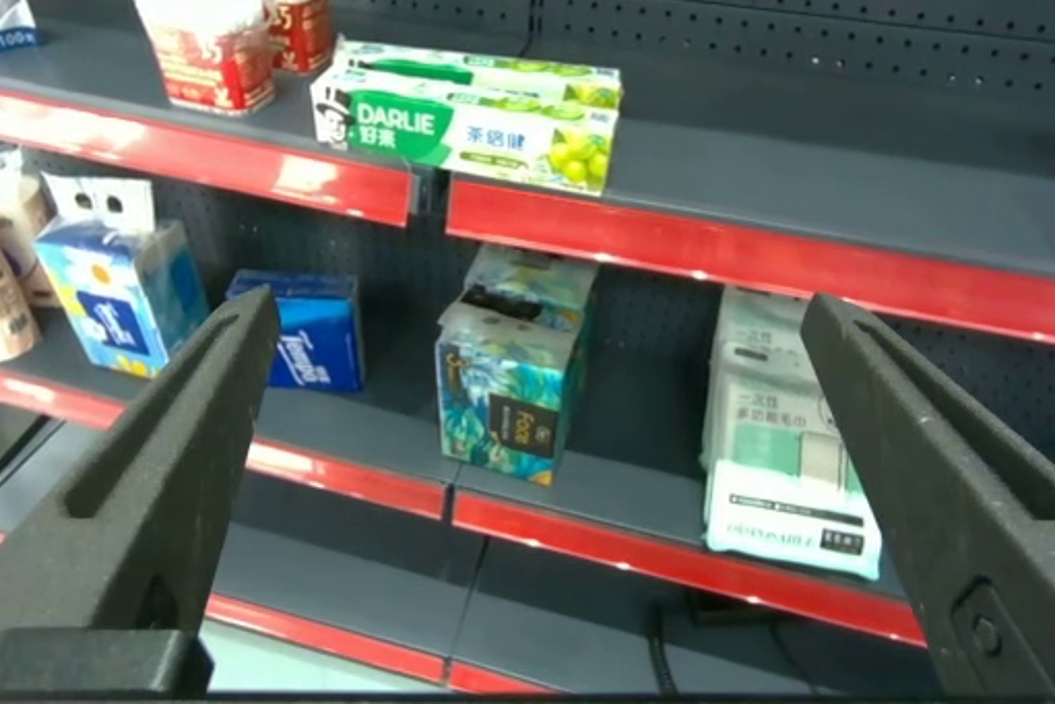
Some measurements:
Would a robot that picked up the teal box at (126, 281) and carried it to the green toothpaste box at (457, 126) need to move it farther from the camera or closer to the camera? Closer.
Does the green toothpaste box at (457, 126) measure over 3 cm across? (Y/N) Y.
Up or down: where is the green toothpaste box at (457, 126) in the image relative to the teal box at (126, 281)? Up.
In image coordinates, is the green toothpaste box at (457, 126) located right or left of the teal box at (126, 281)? Right.
